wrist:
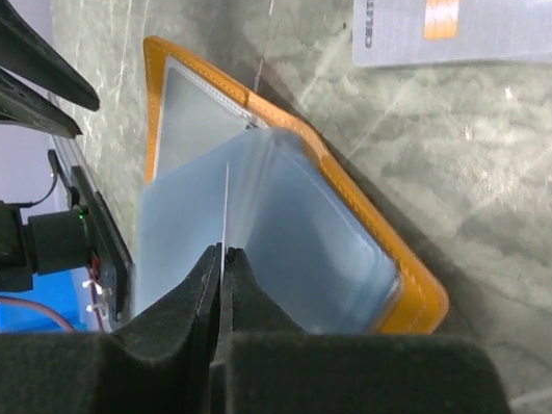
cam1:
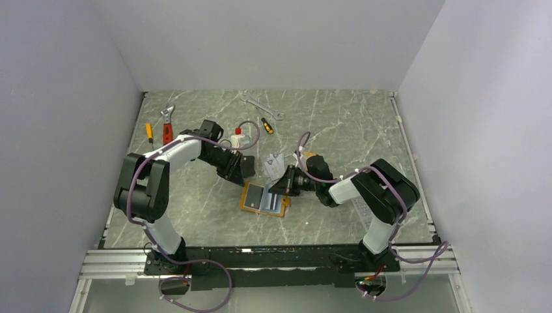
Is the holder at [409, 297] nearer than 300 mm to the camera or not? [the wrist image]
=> yes
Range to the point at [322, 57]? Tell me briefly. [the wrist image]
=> Around 144 mm.
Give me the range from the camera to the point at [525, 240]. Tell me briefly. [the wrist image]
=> It's 100 mm away.
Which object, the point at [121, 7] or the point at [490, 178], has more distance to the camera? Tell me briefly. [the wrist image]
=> The point at [121, 7], by depth.
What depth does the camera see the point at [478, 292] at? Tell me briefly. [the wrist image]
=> 111 mm from the camera.
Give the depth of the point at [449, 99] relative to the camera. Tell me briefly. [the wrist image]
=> I'd estimate 109 mm.
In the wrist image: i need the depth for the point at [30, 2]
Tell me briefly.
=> Its depth is about 559 mm.
